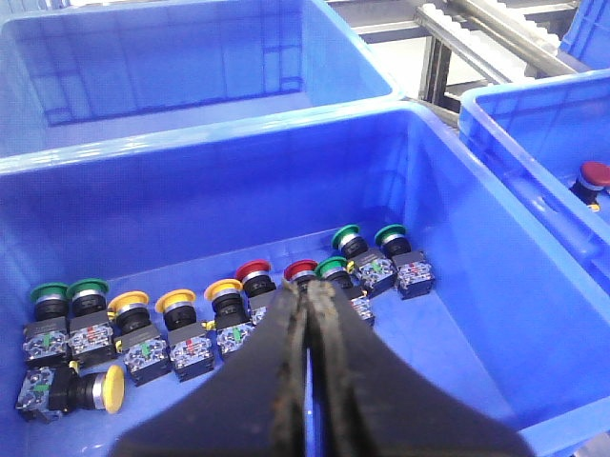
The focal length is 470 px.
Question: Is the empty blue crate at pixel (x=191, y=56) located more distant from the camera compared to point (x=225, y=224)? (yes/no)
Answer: Yes

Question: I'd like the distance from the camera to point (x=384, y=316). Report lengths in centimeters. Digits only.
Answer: 47.9

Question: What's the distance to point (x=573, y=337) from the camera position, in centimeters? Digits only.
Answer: 32.4

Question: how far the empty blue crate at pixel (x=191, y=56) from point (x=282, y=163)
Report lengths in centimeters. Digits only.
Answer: 32.8

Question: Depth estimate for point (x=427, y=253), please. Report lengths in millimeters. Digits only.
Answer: 500

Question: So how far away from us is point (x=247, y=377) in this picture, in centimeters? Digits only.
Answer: 7.2

